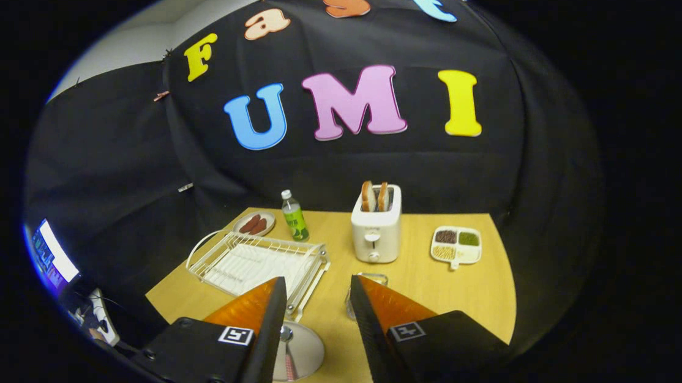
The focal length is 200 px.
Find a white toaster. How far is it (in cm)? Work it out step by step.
Location: (374, 224)
Opposite edges: (352, 223), (400, 223)
Size in the image = 400 - 352 = 48 px
Real size: about 11.7 cm
Depth = focal length * real size / size in the image = 200 * 11.7 / 48 = 48.8 cm
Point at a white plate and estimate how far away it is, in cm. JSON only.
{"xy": [265, 214], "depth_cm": 90.6}
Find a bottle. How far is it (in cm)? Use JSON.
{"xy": [292, 209], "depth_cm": 63.4}
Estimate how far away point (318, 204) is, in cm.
93.4
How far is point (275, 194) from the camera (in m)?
0.992
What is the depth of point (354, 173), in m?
0.795
